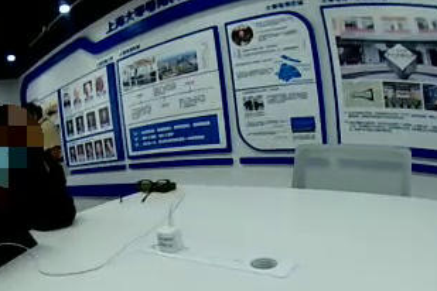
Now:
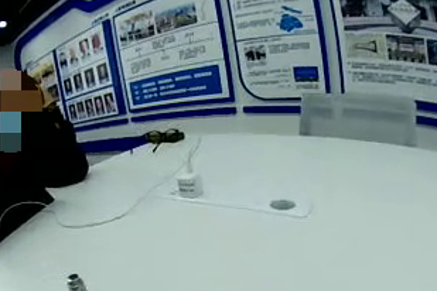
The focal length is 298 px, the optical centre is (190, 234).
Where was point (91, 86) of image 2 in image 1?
[92, 130]
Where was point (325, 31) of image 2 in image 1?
[323, 80]
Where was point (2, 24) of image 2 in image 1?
[10, 58]
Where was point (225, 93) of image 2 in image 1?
[222, 144]
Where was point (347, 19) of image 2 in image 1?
[344, 67]
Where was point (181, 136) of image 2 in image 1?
[173, 186]
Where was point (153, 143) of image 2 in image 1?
[144, 192]
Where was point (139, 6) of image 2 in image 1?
[142, 51]
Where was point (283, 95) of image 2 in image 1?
[280, 146]
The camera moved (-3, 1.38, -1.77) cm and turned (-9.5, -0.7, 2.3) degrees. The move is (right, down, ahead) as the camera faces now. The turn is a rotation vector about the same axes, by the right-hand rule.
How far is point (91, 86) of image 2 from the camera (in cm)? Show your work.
Same point in image 1: (92, 130)
Lens distortion: too large to triangulate
Depth by eye ≈ 296.5 cm
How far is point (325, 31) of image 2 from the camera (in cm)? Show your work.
Same point in image 1: (323, 80)
Lens distortion: too large to triangulate
Depth by eye ≈ 149.7 cm
